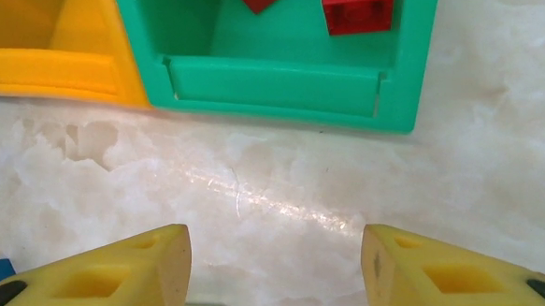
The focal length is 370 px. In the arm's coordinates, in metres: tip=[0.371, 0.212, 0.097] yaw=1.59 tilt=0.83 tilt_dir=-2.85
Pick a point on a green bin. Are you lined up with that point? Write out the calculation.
Green bin: pixel (274, 87)
Spot straight below the gripper: (326, 238)
Gap right in the picture ≈ -0.012 m
Gap up in the picture ≈ 0.061 m
Picture right, in the arm's axes = (cos(yaw), sin(yaw)) = (cos(1.59), sin(1.59)) = (-0.019, 1.000)
Picture up, in the arm's axes = (-sin(yaw), cos(yaw)) = (-1.000, -0.019)
Move = gap right × picture right + gap up × picture up = -0.012 × (-0.019, 1.000) + 0.061 × (-1.000, -0.019) = (-0.061, -0.013) m
Goal = tip + move = (0.371, 0.212) + (-0.061, -0.013) = (0.310, 0.199) m
Length of the move = √((-0.061)² + (-0.013)²) = 0.062 m
Lined up (within 0.02 m)? 0.062 ≥ 0.02, so no
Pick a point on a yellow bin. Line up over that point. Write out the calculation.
Yellow bin: pixel (40, 77)
Spot straight below the gripper: (326, 238)
Gap right in the picture ≈ -0.141 m
Gap up in the picture ≈ 0.081 m
Picture right, in the arm's axes = (cos(yaw), sin(yaw)) = (cos(1.59), sin(1.59)) = (-0.019, 1.000)
Picture up, in the arm's axes = (-sin(yaw), cos(yaw)) = (-1.000, -0.019)
Move = gap right × picture right + gap up × picture up = -0.141 × (-0.019, 1.000) + 0.081 × (-1.000, -0.019) = (-0.078, -0.143) m
Goal = tip + move = (0.371, 0.212) + (-0.078, -0.143) = (0.293, 0.069) m
Length of the move = √((-0.078)² + (-0.143)²) = 0.163 m
Lined up before the move (within 0.02 m)? 0.163 ≥ 0.02, so no
